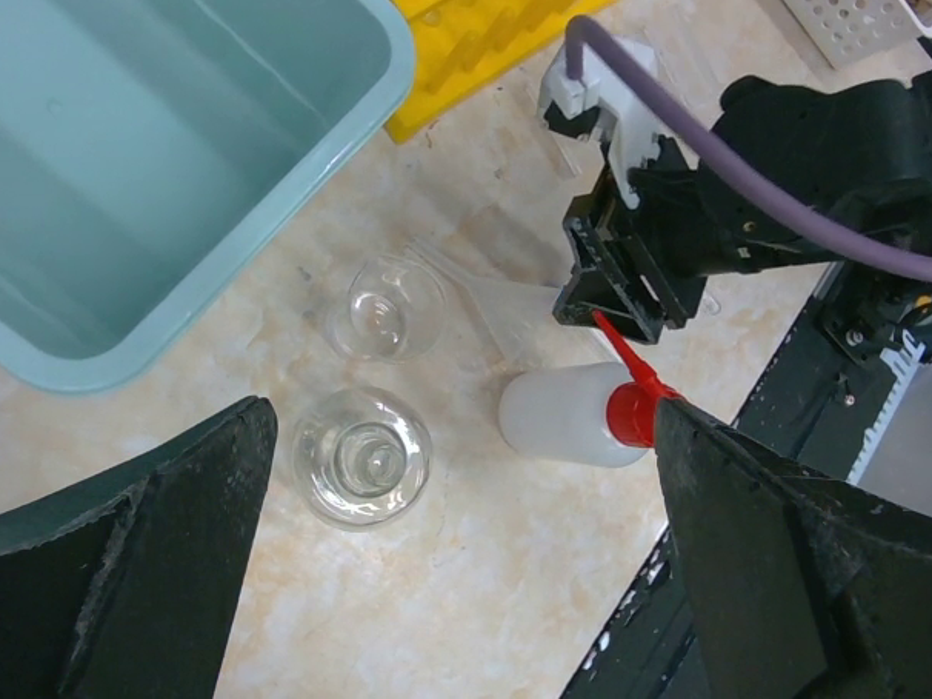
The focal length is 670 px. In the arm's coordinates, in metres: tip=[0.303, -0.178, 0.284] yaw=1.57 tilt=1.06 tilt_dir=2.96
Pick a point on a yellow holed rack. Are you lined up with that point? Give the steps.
Yellow holed rack: at (485, 14)
Going straight down, the gripper lands at: (324, 430)
Gap right in the image ≈ 0.081 m
Gap up in the image ≈ 0.254 m
Image right, in the arm's axes = (cos(yaw), sin(yaw)) = (cos(1.57), sin(1.57)) = (0.001, 1.000)
Image up, in the arm's axes = (-sin(yaw), cos(yaw)) = (-1.000, 0.001)
Move = gap right × image right + gap up × image up = 0.081 × (0.001, 1.000) + 0.254 × (-1.000, 0.001) = (-0.254, 0.081) m
Target = tip + move = (0.303, -0.178) + (-0.254, 0.081) = (0.049, -0.097) m
Distance to move = √((-0.254)² + 0.081²) = 0.267 m
Lined up (within 0.02 m)? 0.267 ≥ 0.02, so no
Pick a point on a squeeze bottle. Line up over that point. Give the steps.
Squeeze bottle: at (574, 410)
Going straight down, the gripper lands at: (324, 430)
Gap right in the image ≈ 0.126 m
Gap up in the image ≈ 0.011 m
Image right, in the arm's axes = (cos(yaw), sin(yaw)) = (cos(1.57), sin(1.57)) = (0.001, 1.000)
Image up, in the arm's axes = (-sin(yaw), cos(yaw)) = (-1.000, 0.001)
Move = gap right × image right + gap up × image up = 0.126 × (0.001, 1.000) + 0.011 × (-1.000, 0.001) = (-0.011, 0.126) m
Target = tip + move = (0.303, -0.178) + (-0.011, 0.126) = (0.292, -0.052) m
Distance to move = √((-0.011)² + 0.126²) = 0.126 m
Lined up before moving (within 0.02 m)? 0.126 ≥ 0.02, so no
